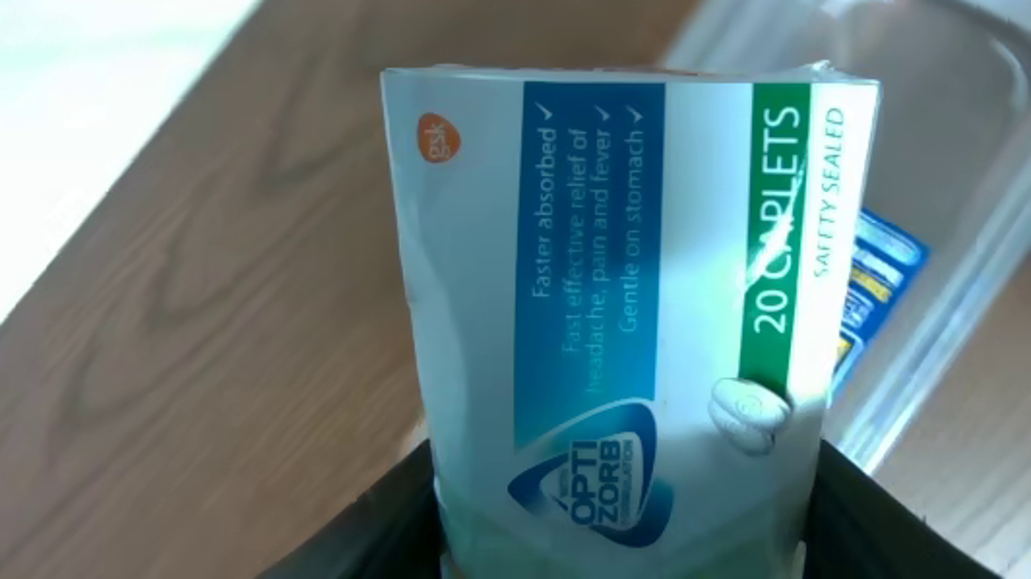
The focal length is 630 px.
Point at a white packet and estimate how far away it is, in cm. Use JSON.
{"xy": [628, 202], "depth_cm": 6.4}
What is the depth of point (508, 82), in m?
0.06
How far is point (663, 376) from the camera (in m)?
0.07
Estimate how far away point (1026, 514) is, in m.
0.26
